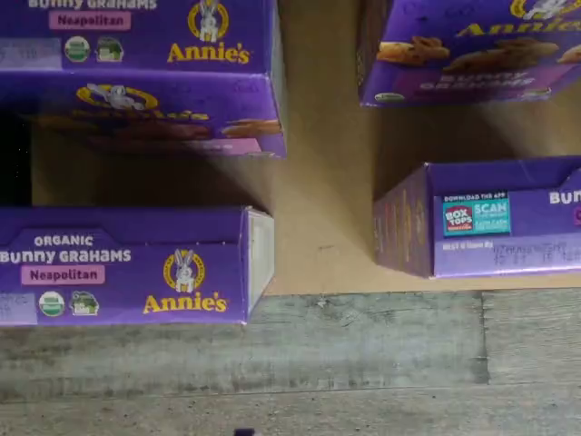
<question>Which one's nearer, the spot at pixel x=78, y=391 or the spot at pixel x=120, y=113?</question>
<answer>the spot at pixel x=120, y=113</answer>
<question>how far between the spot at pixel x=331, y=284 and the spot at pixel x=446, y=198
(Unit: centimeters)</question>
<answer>21.3 cm</answer>
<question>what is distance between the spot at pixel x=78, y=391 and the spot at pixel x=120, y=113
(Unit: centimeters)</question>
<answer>30.9 cm</answer>
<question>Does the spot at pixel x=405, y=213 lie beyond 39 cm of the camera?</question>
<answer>nope</answer>
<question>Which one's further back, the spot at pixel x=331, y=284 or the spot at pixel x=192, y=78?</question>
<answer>the spot at pixel x=331, y=284</answer>
